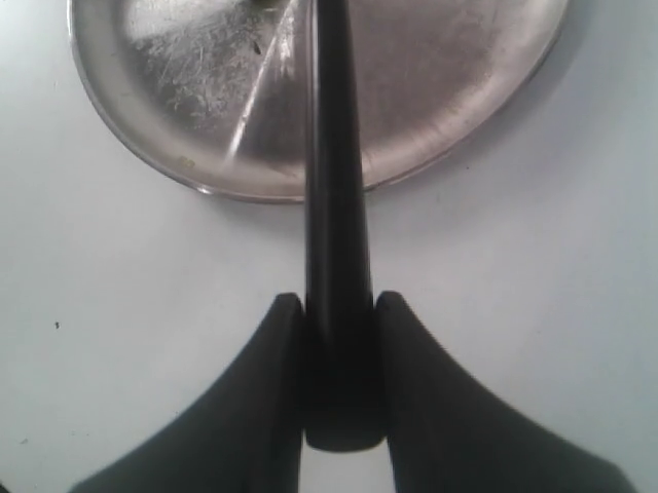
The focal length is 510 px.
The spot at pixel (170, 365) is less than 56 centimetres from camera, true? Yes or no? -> yes
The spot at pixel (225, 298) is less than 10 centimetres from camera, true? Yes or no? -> no
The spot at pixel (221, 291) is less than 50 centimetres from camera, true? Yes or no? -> yes
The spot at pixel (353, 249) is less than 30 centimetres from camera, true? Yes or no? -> yes
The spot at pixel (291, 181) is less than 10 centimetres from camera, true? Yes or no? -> no
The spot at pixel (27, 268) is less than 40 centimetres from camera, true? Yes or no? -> yes
